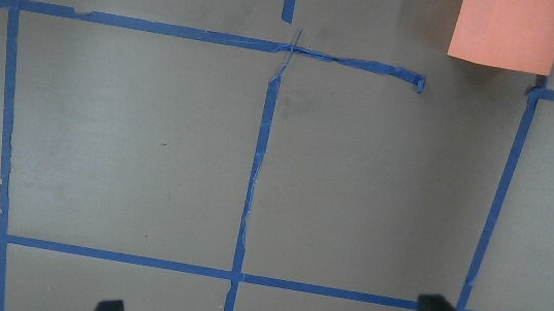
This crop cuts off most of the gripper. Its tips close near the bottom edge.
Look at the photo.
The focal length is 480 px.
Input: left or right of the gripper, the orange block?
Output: Right!
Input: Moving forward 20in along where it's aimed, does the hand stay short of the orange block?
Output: No
